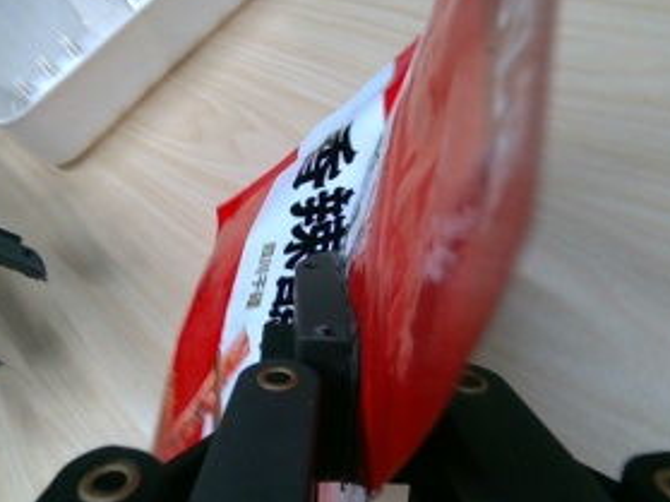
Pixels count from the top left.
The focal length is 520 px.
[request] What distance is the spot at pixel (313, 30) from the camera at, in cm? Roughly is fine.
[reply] Approximately 33cm
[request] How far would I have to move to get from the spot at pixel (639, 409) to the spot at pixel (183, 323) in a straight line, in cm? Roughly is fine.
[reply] Approximately 17cm
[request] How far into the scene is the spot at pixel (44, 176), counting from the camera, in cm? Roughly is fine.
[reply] Approximately 34cm
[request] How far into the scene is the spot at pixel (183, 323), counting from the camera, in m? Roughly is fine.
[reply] Approximately 0.23m
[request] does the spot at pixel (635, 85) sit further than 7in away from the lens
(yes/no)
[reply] Yes
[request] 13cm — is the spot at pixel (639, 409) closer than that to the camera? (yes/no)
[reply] No
